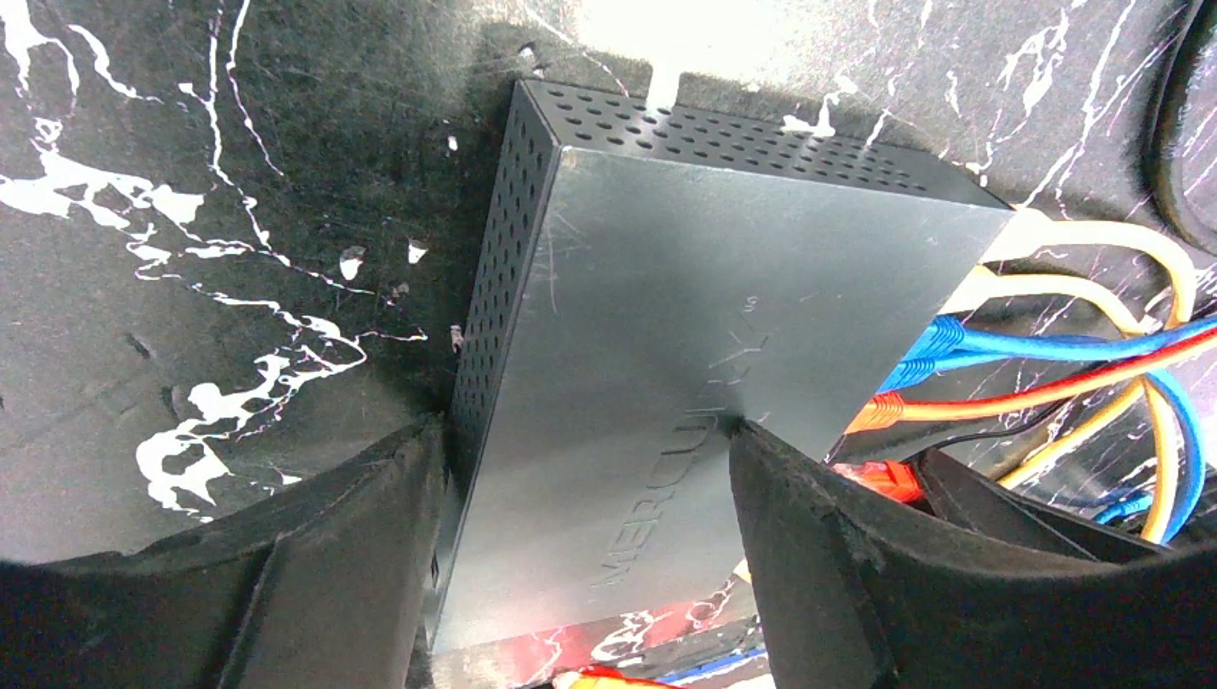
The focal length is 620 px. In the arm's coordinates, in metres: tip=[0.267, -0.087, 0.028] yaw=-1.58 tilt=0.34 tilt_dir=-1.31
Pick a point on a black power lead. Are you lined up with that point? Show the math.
Black power lead: at (1180, 86)
Spot straight below the gripper: (587, 424)
Gap right in the image ≈ 0.148 m
Gap up in the image ≈ 0.060 m
Image right, in the arm's axes = (cos(yaw), sin(yaw)) = (cos(-1.58), sin(-1.58)) = (-0.009, -1.000)
Image up, in the arm's axes = (-sin(yaw), cos(yaw)) = (1.000, -0.009)
Move = gap right × image right + gap up × image up = 0.148 × (-0.009, -1.000) + 0.060 × (1.000, -0.009) = (0.059, -0.149) m
Target = tip + move = (0.267, -0.087) + (0.059, -0.149) = (0.326, -0.236) m
Distance to move = √(0.059² + (-0.149)²) = 0.160 m
Lined up (within 0.02 m)? 0.160 ≥ 0.02, so no
